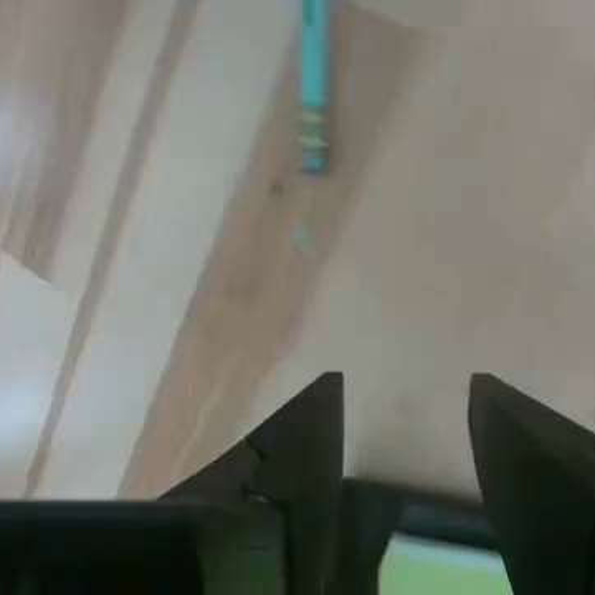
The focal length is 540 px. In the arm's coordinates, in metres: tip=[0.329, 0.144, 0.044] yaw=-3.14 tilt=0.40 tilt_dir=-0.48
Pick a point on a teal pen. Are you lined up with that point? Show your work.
Teal pen: pixel (313, 60)
Going straight down, the gripper lands at: (459, 332)
Error right in the image ≈ -0.046 m
Error up in the image ≈ 0.080 m
Image right, in the arm's axes = (cos(yaw), sin(yaw)) = (cos(-3.14), sin(-3.14)) = (-1.000, -0.002)
Image up, in the arm's axes = (-sin(yaw), cos(yaw)) = (0.002, -1.000)
Move = error right × image right + error up × image up = -0.046 × (-1.000, -0.002) + 0.080 × (0.002, -1.000) = (0.046, -0.080) m
New position = tip + move = (0.329, 0.144) + (0.046, -0.080) = (0.375, 0.064) m
Distance to move = √(0.046² + (-0.080)²) = 0.092 m
Lined up (within 0.02 m)? 0.092 ≥ 0.02, so no
